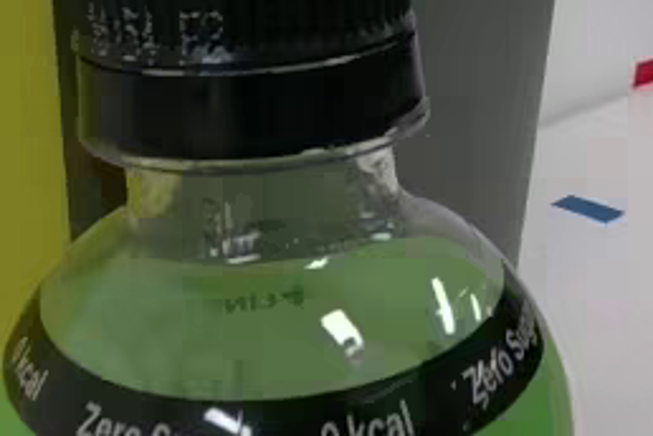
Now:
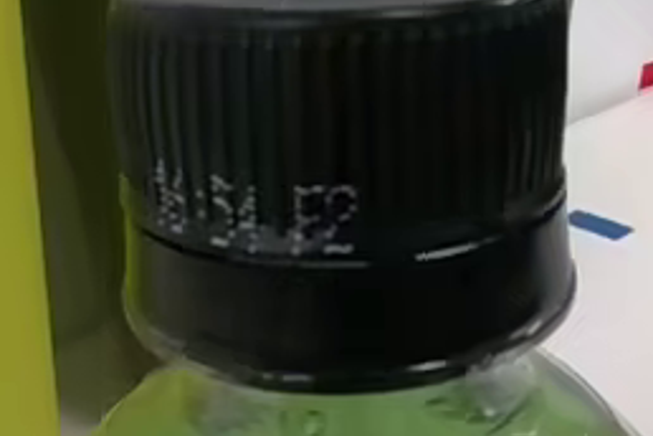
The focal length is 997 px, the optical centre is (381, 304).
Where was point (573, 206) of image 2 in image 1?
[565, 191]
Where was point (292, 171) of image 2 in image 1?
moved
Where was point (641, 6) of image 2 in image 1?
[634, 5]
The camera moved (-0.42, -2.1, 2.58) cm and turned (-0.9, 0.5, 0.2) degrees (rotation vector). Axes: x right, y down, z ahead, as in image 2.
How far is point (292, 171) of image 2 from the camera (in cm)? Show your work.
Same point in image 1: it moved, so can't triangulate
Estimated depth: about 7.6 cm
